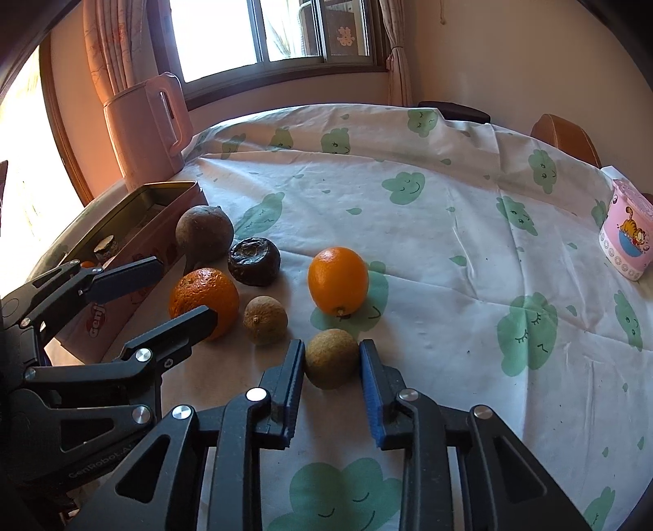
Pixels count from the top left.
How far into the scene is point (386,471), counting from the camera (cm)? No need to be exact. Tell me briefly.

Point (386,471) is at a depth of 9 cm.

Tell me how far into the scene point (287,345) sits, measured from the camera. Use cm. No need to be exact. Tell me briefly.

The depth of point (287,345) is 14 cm.

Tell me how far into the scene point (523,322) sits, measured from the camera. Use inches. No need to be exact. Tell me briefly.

Point (523,322) is at a depth of 5 in.

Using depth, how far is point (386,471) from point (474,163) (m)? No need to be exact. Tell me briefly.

Going straight from point (386,471) to point (474,163) covers 0.32 m.

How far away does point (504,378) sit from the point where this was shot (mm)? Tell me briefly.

The distance between the lens and point (504,378) is 105 mm.

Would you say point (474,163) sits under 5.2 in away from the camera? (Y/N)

N

